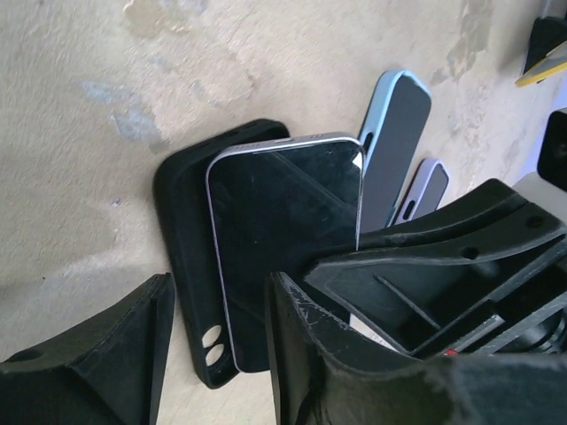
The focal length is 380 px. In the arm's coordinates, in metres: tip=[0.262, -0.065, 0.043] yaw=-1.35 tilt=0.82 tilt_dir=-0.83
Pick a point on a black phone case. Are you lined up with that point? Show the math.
Black phone case: at (181, 201)
Going straight down, the gripper lands at: (174, 249)
Offset right in the image ~ 0.003 m
Offset up in the image ~ 0.024 m
Image right, in the arm's axes = (cos(yaw), sin(yaw)) = (cos(-1.35), sin(-1.35)) = (0.219, -0.976)
Image up, in the arm's axes = (-sin(yaw), cos(yaw)) = (0.976, 0.219)
Move = offset right * image right + offset up * image up = 0.003 * (0.219, -0.976) + 0.024 * (0.976, 0.219) = (0.024, 0.002) m
Goal = tip + move = (0.262, -0.065) + (0.024, 0.002) = (0.286, -0.063) m
Distance to move = sqrt(0.024**2 + 0.002**2) = 0.024 m
Lined up (within 0.02 m)? 0.024 >= 0.02, so no
